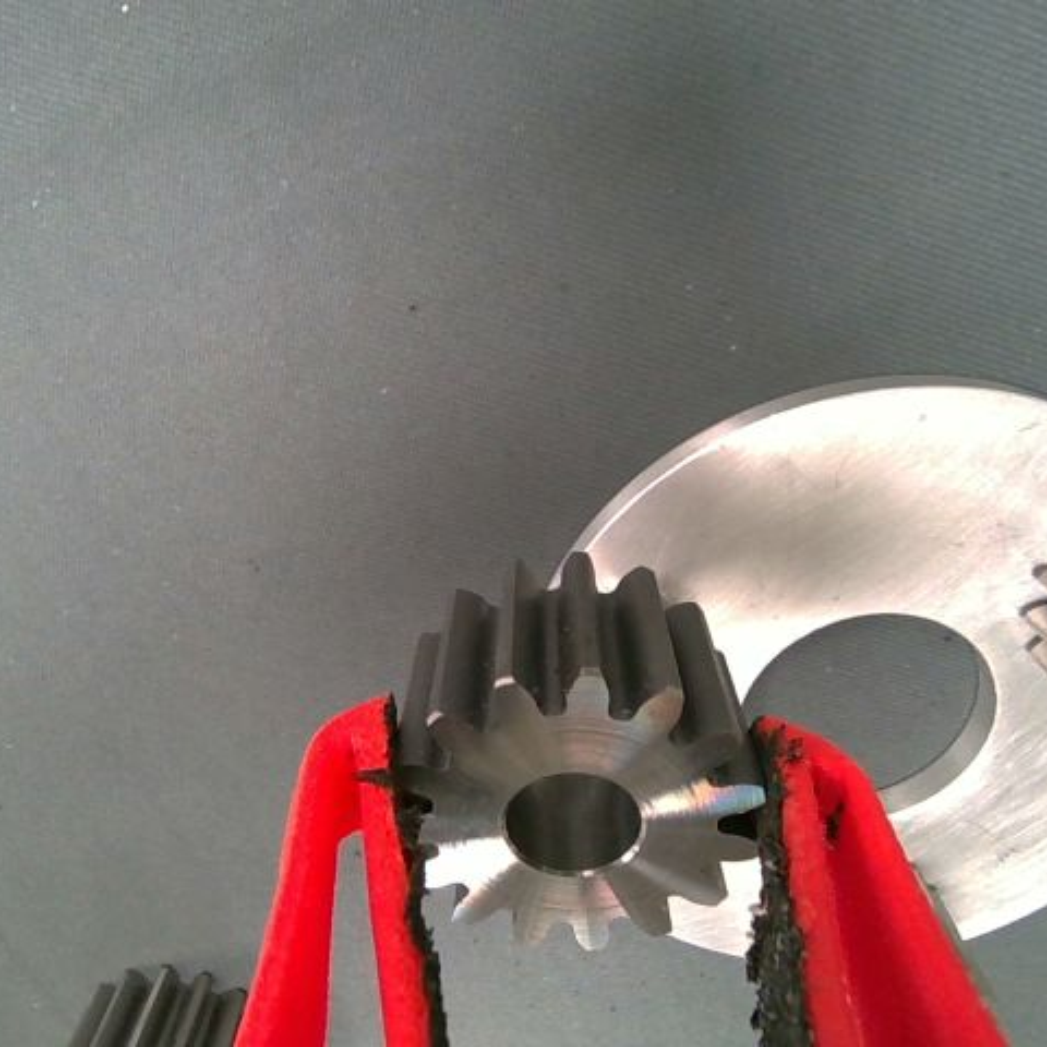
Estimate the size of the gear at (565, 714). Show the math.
Real span ≈ 3.9 cm
Edge pixels: (535, 584), (614, 919)
Span in pixels = √((614 − 535)² + (919 − 584)²) = 344 px
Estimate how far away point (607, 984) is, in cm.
22.2
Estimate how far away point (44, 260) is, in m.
0.149
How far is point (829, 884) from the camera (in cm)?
7.6
